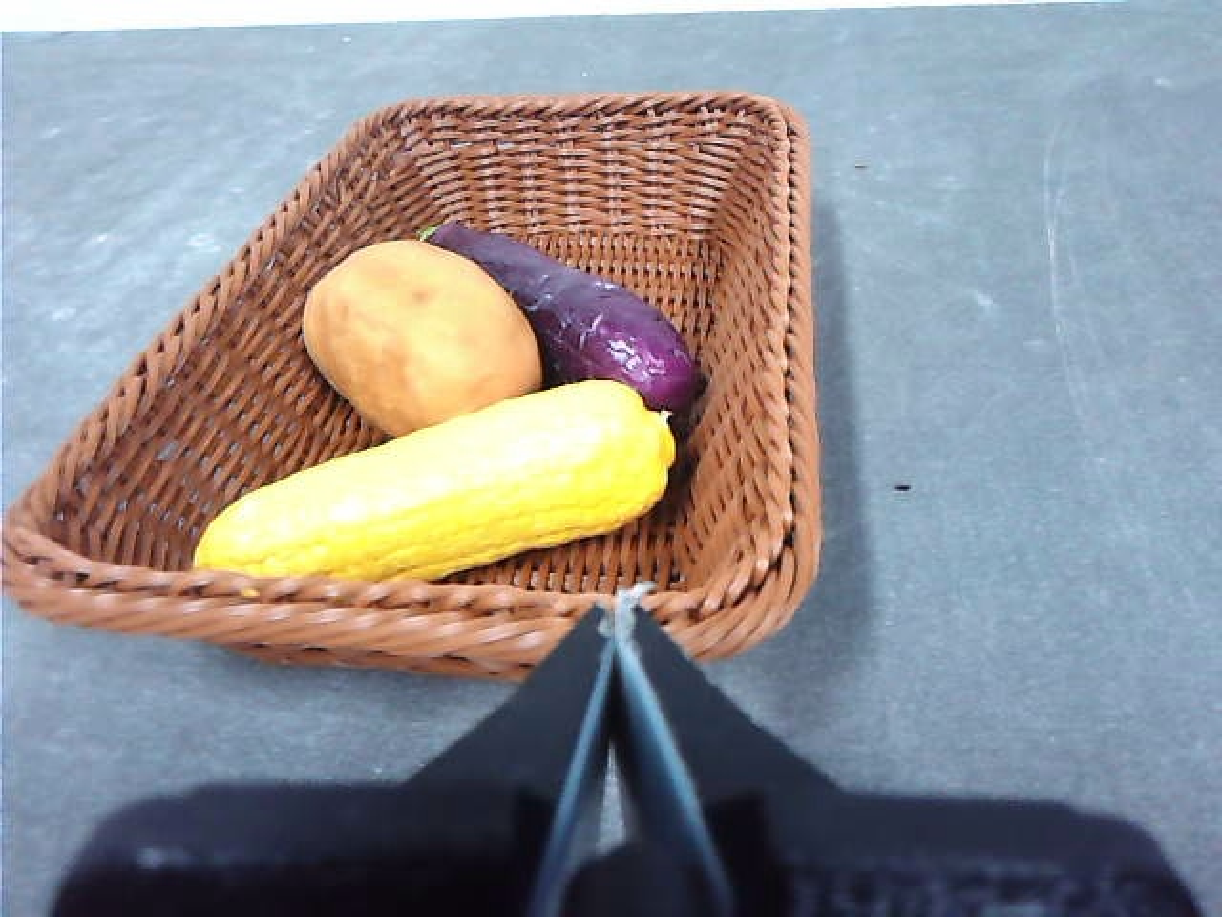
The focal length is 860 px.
- Looking at this image, is the yellow vegetable at (554,467) narrow enough for a gripper whose fingers open to 8cm? Return a boolean.
- True
- To be at the woven basket at (669,191), must the yellow vegetable at (554,467) go farther from the camera or closer to it?
- Farther.
- To bring the woven basket at (669,191) over to the yellow vegetable at (554,467), does the robot need to move it down or up in the image?
- Down.
- In camera terms, the target is the yellow vegetable at (554,467): what left/right, up/down and forward/back move should the purple eggplant at (596,329) make to get there? Roughly is fine.
- Left by 1cm / down by 4cm / back by 4cm.
